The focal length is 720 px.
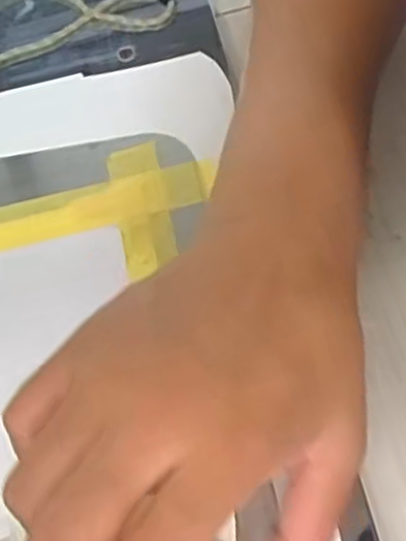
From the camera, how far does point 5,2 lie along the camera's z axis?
16.66 inches

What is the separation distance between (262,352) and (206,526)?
5.2 centimetres

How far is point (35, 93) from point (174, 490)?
25.3cm

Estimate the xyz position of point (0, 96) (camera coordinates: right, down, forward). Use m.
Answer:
(-0.105, -0.091, 0.385)

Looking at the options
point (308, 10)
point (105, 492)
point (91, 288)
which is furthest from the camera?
point (91, 288)

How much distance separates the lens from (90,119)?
363 millimetres

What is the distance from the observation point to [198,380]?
209 mm

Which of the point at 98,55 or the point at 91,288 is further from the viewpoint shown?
the point at 98,55

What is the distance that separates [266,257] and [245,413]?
0.052 meters

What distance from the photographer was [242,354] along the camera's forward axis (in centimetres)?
21.4

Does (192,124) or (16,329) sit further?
(192,124)

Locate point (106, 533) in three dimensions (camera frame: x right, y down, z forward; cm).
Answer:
(-2.5, 7.0, 19.5)

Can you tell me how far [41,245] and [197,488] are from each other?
0.167 meters

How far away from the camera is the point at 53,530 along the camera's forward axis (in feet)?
0.642

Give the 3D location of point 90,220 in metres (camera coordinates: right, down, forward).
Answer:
(-0.051, -0.023, 0.335)

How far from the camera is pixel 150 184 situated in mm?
337

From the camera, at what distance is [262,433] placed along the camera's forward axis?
20.7 centimetres

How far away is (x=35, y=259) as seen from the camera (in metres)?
0.329

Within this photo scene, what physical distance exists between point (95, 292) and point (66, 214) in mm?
46

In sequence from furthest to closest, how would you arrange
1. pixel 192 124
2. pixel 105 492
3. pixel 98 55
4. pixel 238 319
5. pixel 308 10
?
pixel 98 55, pixel 192 124, pixel 308 10, pixel 238 319, pixel 105 492

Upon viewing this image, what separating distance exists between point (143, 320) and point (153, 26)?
222 millimetres

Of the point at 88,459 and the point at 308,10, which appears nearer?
the point at 88,459

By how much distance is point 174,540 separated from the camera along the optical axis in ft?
0.641
